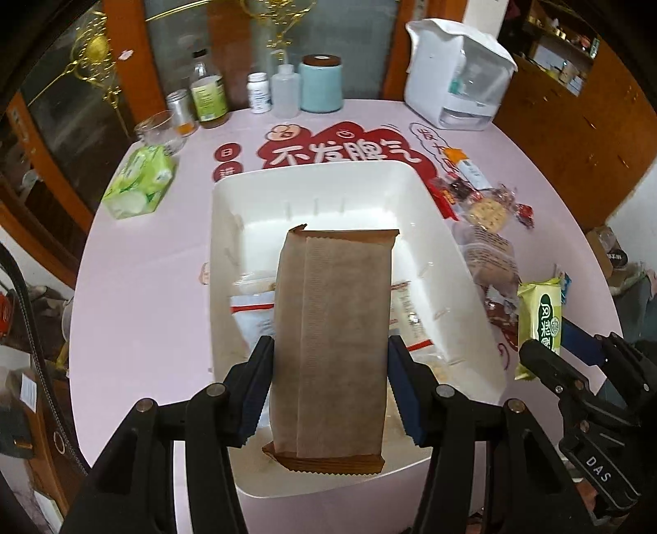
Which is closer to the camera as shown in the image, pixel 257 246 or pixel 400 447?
pixel 400 447

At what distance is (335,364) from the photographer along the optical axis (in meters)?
0.106

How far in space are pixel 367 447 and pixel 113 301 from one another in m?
0.379

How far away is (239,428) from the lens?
6.2 cm

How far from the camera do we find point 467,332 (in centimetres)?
23.2

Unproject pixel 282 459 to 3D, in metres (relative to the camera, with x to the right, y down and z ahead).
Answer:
(-0.021, 0.087, 0.098)

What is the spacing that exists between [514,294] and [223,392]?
1.271ft

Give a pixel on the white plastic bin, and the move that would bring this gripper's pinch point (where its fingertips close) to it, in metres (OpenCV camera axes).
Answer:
(320, 180), offset (-0.008, -0.156, 0.169)

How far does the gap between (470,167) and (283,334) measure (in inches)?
20.21

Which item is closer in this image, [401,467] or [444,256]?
[401,467]

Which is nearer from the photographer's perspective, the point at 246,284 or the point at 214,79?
the point at 246,284

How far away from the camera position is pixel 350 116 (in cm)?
50.9

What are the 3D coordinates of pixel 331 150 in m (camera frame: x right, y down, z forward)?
(0.008, -0.239, 0.433)

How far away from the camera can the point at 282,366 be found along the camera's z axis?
0.348ft

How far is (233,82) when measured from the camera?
0.459m

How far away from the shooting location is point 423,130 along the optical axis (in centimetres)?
51.1

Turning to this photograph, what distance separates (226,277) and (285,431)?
193 mm

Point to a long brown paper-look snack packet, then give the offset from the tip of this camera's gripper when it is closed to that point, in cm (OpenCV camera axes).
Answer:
(332,329), offset (0.3, -1.3, -2.2)

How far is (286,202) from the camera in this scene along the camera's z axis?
32.0 cm
